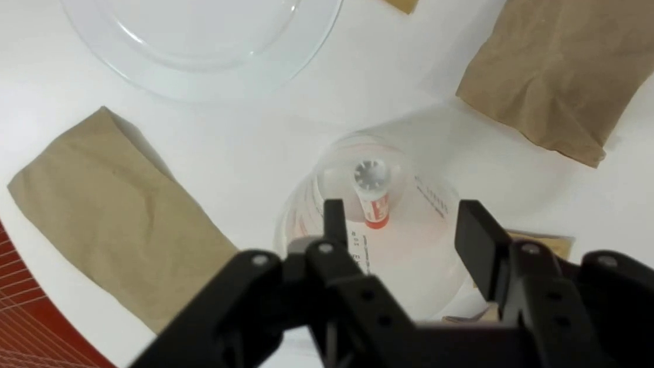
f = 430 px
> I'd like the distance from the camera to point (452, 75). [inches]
11.0 inches.
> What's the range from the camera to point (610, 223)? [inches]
Somewhere near 12.1 inches.
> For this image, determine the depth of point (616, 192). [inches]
Roughly 11.8 inches from the viewpoint.
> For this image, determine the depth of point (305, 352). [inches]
It's roughly 13.5 inches from the lens.
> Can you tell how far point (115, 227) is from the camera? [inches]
I'd estimate 12.1 inches.
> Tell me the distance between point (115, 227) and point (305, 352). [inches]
It comes to 6.8 inches.
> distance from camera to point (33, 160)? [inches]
11.8 inches, roughly.
